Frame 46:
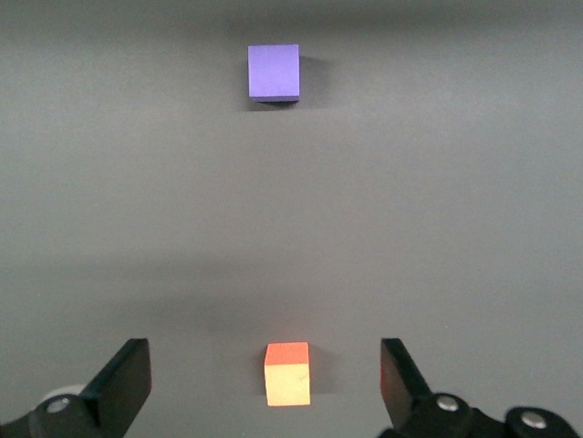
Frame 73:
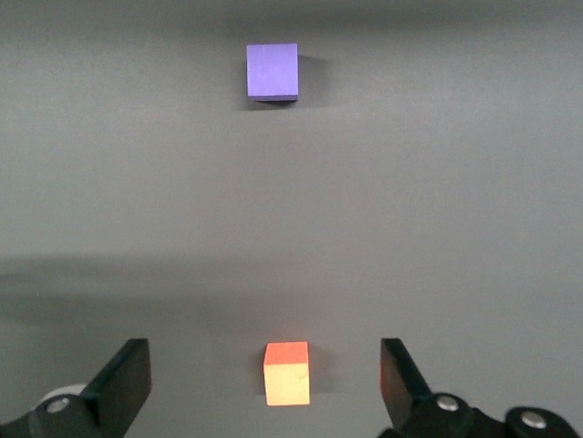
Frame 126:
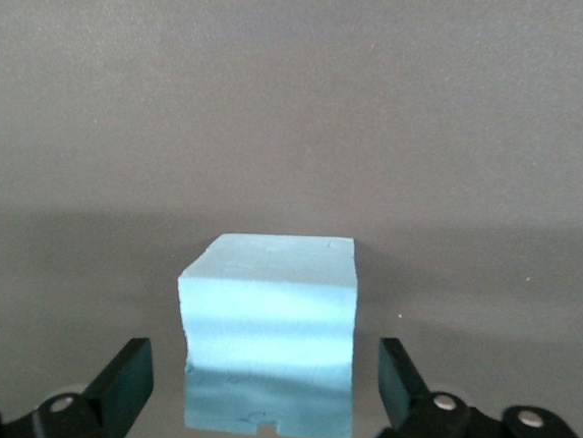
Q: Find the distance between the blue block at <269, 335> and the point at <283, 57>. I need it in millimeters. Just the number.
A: 115
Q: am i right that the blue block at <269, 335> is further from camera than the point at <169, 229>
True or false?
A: False
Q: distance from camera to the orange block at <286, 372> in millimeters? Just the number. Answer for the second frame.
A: 547
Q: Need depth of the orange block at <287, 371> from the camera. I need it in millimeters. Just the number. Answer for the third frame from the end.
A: 547
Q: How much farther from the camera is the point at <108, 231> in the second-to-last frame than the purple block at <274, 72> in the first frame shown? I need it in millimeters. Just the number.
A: 98
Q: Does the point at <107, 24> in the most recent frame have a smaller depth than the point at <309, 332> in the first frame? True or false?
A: True
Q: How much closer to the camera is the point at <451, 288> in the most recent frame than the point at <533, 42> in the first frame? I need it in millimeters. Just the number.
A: 326
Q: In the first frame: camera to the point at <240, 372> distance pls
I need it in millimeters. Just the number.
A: 611
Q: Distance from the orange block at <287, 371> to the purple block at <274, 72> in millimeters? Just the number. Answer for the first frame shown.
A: 397
